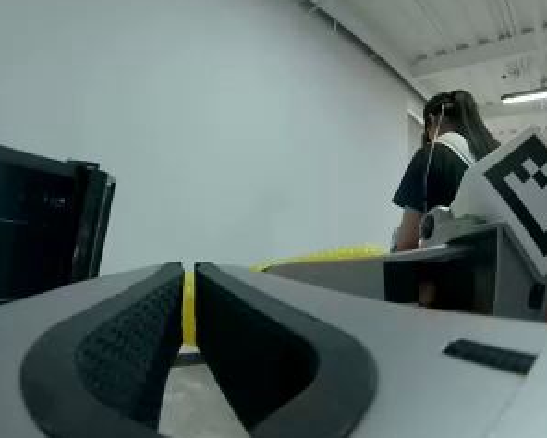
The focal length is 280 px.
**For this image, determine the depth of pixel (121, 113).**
Approx. 1.15 m.

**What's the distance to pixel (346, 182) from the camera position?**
Approx. 2.48 m.

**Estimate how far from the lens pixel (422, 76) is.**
Approx. 3.07 m.

